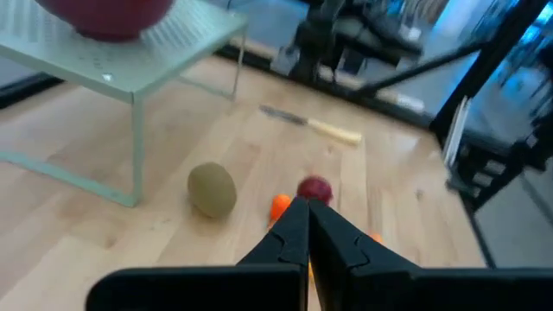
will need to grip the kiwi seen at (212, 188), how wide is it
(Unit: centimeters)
6cm

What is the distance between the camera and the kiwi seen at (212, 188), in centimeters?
32cm

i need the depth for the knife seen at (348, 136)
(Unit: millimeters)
555mm

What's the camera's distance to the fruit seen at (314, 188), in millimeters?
369mm

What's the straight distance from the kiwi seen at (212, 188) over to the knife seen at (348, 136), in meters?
0.33m

